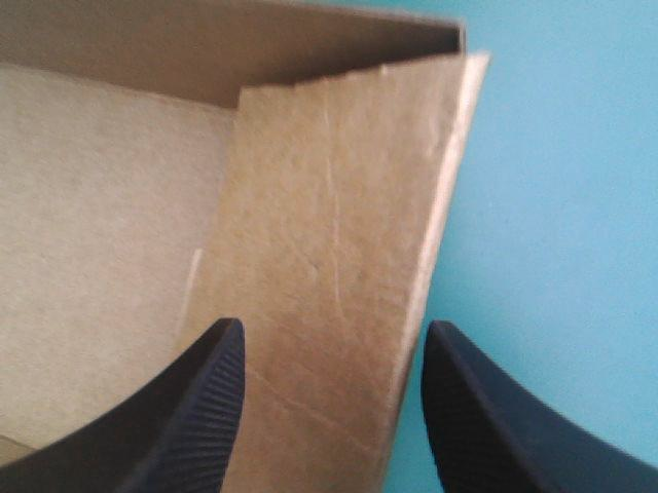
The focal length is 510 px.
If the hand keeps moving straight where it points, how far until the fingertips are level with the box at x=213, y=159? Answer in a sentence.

Only counting the approach direction, the box is forward of the fingertip plane by 13 centimetres.

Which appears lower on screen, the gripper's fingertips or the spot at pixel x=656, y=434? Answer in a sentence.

The spot at pixel x=656, y=434 is lower in the picture.

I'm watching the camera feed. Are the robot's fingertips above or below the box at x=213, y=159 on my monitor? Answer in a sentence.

In the photo, the robot's fingertips are below the box at x=213, y=159.

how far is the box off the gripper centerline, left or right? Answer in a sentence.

Laterally, the box lies away from the gripper tips by 5 centimetres to the left.

